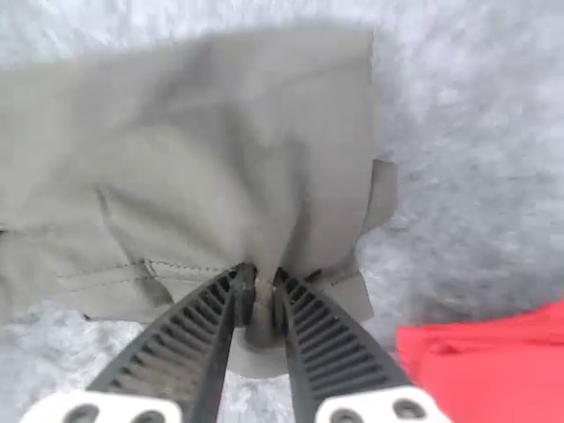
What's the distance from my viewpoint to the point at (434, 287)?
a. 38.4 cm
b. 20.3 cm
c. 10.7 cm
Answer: b. 20.3 cm
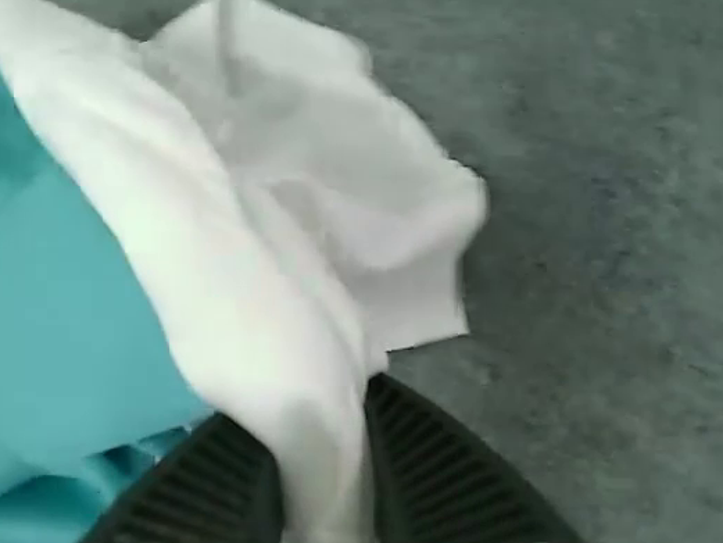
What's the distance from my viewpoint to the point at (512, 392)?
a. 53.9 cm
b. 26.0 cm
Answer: b. 26.0 cm
